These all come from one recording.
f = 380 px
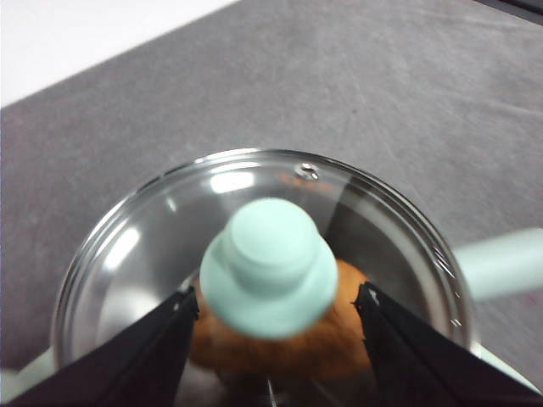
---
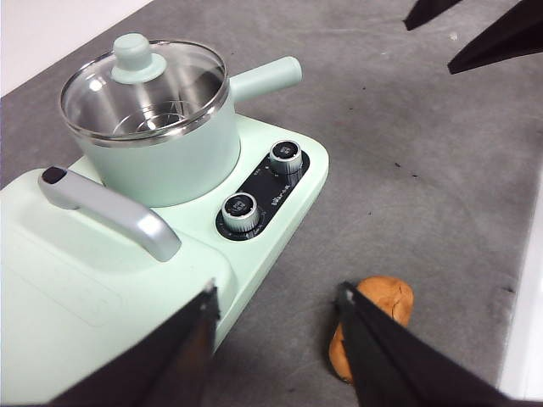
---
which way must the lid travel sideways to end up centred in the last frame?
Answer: Right
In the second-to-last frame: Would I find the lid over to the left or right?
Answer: Left
